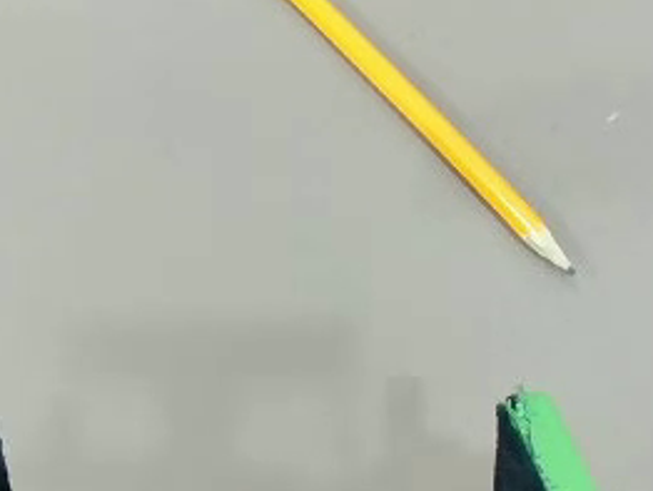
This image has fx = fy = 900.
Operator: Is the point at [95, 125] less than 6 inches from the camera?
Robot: No.
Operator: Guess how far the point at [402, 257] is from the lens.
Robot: 9.8 inches.
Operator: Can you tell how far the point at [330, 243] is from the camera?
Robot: 9.8 inches.
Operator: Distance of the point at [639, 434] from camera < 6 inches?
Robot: No.
